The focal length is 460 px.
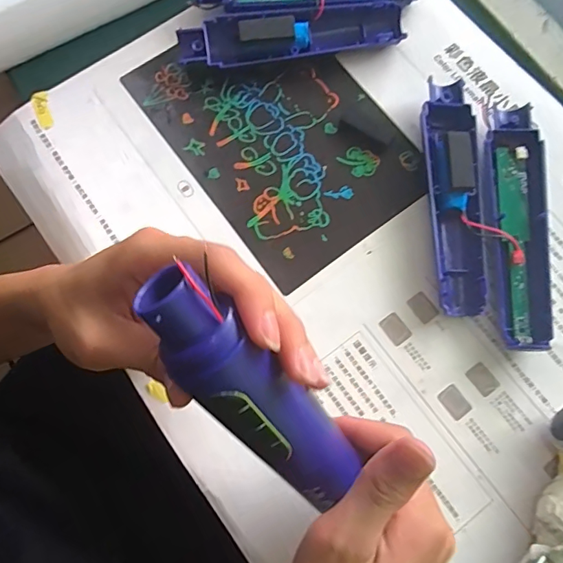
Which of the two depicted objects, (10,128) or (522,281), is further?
(10,128)

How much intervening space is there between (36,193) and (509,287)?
13.30 inches

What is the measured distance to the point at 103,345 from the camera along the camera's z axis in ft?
0.662

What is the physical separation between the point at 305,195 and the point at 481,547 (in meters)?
0.250

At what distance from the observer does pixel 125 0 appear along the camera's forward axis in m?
0.353

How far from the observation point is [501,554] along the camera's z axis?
0.274 meters

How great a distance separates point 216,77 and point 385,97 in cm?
12.9

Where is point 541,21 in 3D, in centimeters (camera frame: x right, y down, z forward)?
(21.0, -21.0, 37.4)

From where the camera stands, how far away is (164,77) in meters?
0.355

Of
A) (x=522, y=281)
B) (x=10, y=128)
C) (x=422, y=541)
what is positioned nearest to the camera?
(x=422, y=541)

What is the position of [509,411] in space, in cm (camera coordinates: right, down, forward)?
(14.8, 8.4, 30.0)

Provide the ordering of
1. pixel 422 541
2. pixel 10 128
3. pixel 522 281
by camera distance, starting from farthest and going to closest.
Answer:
pixel 10 128 → pixel 522 281 → pixel 422 541

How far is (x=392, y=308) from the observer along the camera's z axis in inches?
12.43

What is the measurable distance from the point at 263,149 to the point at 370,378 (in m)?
0.180

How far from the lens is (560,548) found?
25.4 centimetres

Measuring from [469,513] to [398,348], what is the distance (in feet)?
0.352

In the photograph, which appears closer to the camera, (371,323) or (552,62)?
(371,323)

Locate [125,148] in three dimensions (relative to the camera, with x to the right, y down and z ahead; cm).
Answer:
(-11.5, -9.8, 34.2)

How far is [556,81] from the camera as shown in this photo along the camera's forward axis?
36.2 centimetres

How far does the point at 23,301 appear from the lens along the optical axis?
0.791 ft

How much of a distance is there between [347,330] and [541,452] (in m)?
0.143

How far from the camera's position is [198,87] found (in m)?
0.352

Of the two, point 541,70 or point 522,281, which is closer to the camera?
point 522,281
